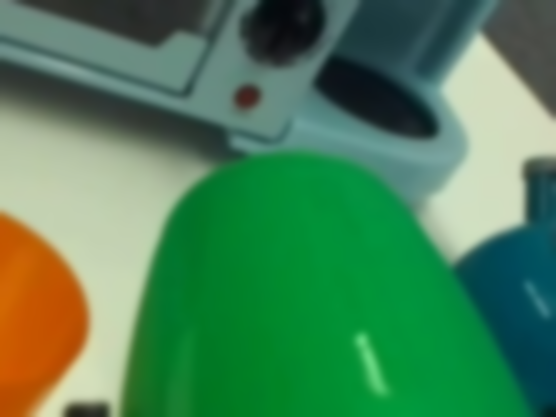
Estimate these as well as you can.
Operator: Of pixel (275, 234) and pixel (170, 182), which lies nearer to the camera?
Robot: pixel (275, 234)
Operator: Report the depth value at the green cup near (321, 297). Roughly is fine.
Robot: 6in
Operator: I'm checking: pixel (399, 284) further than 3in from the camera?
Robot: yes
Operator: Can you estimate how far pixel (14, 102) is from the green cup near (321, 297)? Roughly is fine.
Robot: 14in
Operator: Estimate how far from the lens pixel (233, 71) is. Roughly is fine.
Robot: 20in
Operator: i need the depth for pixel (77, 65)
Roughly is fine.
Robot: 19in
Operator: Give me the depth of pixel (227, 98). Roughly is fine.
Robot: 20in
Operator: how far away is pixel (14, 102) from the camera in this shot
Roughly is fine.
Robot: 19in
